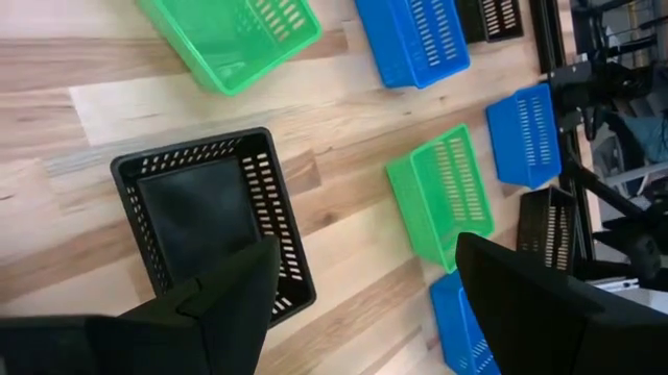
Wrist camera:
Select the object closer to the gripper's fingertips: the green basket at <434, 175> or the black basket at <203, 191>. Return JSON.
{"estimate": "black basket"}
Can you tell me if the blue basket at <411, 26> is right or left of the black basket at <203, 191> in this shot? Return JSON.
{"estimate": "right"}
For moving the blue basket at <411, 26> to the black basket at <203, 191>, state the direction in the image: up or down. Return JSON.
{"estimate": "down"}
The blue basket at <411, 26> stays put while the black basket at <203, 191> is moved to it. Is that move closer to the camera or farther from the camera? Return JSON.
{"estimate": "farther"}
